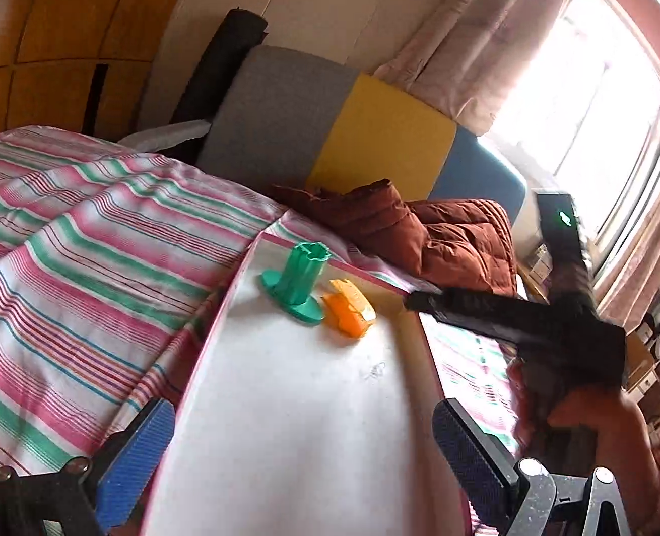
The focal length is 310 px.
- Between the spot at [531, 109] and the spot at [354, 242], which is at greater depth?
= spot at [531, 109]
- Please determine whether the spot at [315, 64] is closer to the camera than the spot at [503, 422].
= No.
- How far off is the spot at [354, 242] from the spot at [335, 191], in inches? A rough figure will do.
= 21
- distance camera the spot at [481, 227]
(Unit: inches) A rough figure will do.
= 26
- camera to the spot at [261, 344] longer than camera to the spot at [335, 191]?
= No.
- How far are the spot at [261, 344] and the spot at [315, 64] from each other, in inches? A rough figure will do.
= 39
